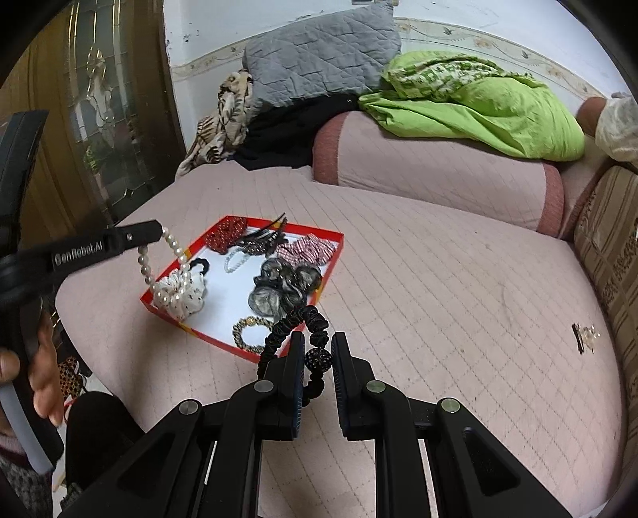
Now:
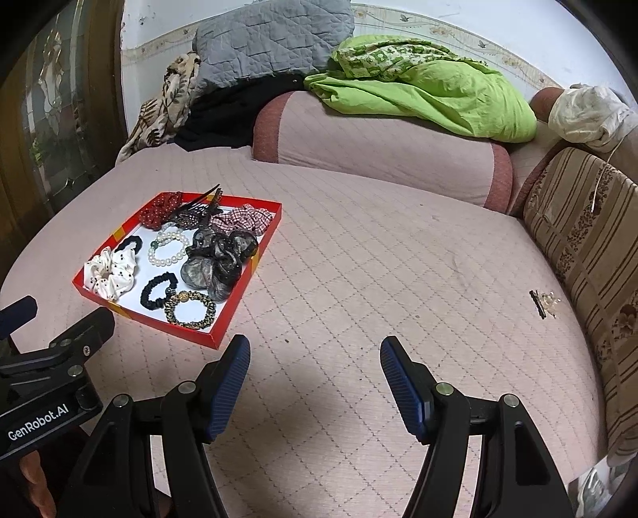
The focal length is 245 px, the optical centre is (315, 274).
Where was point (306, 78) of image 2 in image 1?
[360, 98]
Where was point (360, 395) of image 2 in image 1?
hidden
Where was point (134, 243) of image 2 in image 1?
[201, 266]
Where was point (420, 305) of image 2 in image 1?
[467, 339]
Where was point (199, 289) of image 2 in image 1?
[265, 316]
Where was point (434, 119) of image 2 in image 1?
[486, 141]
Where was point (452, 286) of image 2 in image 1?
[498, 321]
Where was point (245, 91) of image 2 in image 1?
[301, 111]
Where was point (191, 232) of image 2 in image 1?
[258, 260]
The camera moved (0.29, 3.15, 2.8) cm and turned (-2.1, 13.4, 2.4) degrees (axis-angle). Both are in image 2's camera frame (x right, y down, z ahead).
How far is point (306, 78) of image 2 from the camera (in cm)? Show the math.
Match in image 1: (360, 98)
Lens distortion: too large to triangulate
Estimated depth ~ 58.5 cm
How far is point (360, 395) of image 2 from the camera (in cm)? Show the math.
Match in image 1: hidden, so can't triangulate
Estimated depth ~ 20.9 cm
